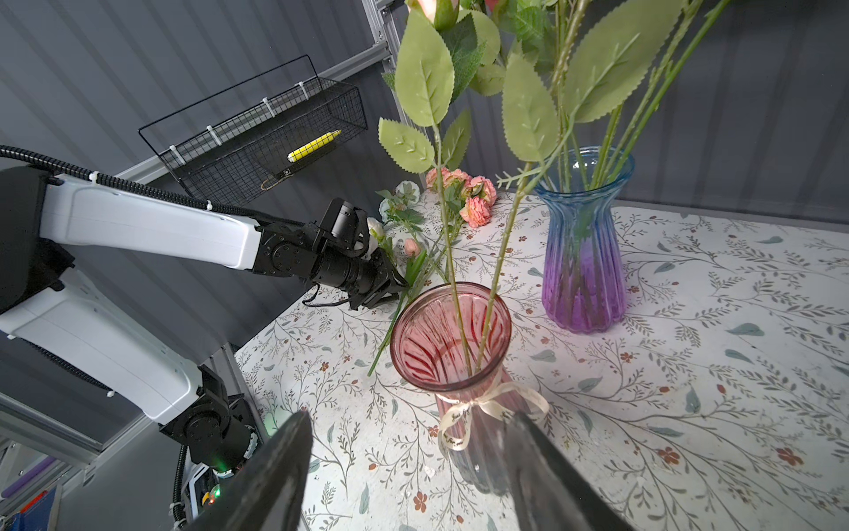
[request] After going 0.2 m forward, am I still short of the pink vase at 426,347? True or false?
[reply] false
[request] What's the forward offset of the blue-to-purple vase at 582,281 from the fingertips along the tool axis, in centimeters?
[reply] Roughly 25.1 cm.
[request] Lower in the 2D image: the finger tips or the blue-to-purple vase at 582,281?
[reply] The finger tips are lower in the 2D image.
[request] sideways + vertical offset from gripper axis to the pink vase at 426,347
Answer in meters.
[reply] Aligning the claw with the pink vase at 426,347 in the gripper frame takes 0.018 m to the right and 0.103 m down.
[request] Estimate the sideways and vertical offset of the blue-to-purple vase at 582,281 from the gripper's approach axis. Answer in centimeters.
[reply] Move the gripper 21.7 cm to the right and 10.0 cm down.
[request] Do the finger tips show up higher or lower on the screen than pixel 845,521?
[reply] The finger tips are higher in the photo.
